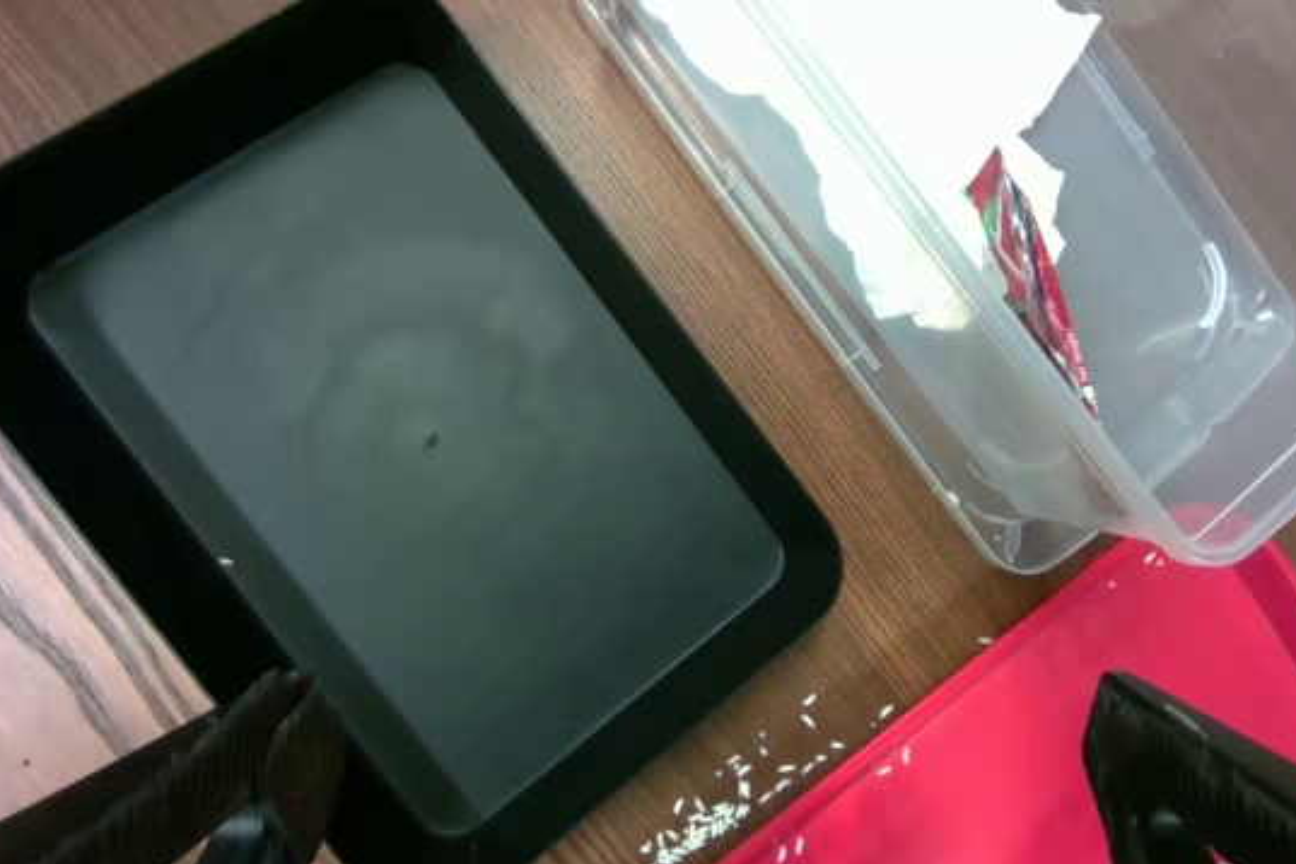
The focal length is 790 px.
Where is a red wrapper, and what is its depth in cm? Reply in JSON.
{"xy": [1014, 237], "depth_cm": 28.2}
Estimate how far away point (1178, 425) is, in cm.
34.4
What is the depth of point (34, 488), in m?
0.26
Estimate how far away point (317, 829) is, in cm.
9.3
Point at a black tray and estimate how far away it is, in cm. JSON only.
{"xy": [382, 430], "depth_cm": 28.8}
